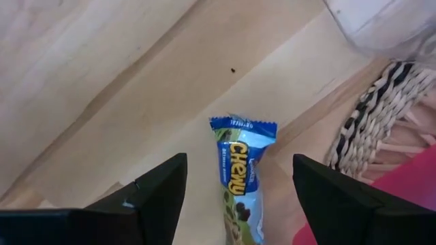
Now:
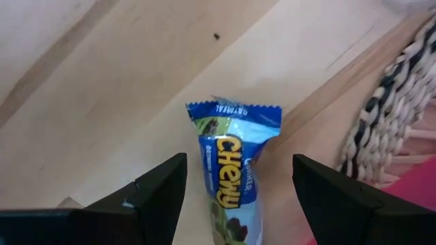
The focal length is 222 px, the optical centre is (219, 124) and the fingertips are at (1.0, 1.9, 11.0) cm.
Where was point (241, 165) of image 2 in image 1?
[247, 163]
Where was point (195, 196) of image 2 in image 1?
[211, 186]
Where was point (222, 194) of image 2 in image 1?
[232, 184]
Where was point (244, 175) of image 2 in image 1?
[248, 171]
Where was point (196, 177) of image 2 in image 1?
[213, 172]
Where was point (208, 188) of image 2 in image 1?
[221, 179]
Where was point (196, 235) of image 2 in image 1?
[211, 216]
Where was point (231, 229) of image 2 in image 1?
[238, 210]
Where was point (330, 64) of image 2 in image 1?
[319, 91]
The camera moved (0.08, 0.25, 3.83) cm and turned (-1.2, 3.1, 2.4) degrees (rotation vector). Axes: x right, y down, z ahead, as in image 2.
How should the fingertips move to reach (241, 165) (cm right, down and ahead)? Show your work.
Match in image 1: (247, 163)
Lens distortion: small
With the camera's turn undone = (247, 163) rotated by (1.2, -3.1, -2.4) degrees = (236, 157)
Parallax in y = 157 - 165 = -8 px, too small to triangulate
Depth ≈ 8.9 cm
Right of the camera = (x - centre x) * depth / focal length = (241 - 219) * 8.9 / 222 = 0.9 cm
Down from the camera = (y - centre y) * depth / focal length = (165 - 124) * 8.9 / 222 = 1.6 cm
From the fingertips = (right, down, depth) - fingertips = (0.9, 1.6, 8.9) - (1.0, 1.9, 11.0) = (-0.1, -0.3, -2.1) cm
Is that point where the fingertips would close? yes
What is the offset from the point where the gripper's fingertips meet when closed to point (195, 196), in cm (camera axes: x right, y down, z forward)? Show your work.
Match in image 1: (211, 186)
Lens distortion: small
With the camera's turn undone = (211, 186) rotated by (1.2, -3.1, -2.4) degrees = (202, 182)
Parallax in y = 182 - 196 = -14 px
Pixels from centre = 182 - 124 = 58 px
Depth = (focal length * move down - pixels from centre * move ahead) / parallax = (222 * 0.25 - 58 * 3.83) / (-14) = (55.5 - 222.14) / (-14) = -166.64 / (-14) = 11.9 cm
Right of the camera = (x - centre x) * depth / focal length = (195 - 219) * 11.9 / 222 = -1.3 cm
Down from the camera = (y - centre y) * depth / focal length = (196 - 124) * 11.9 / 222 = 3.9 cm
From the fingertips = (right, down, depth) - fingertips = (-1.3, 3.9, 11.9) - (1.0, 1.9, 11.0) = (-2.3, 2.0, 0.9) cm
Is that point where the fingertips would close? no
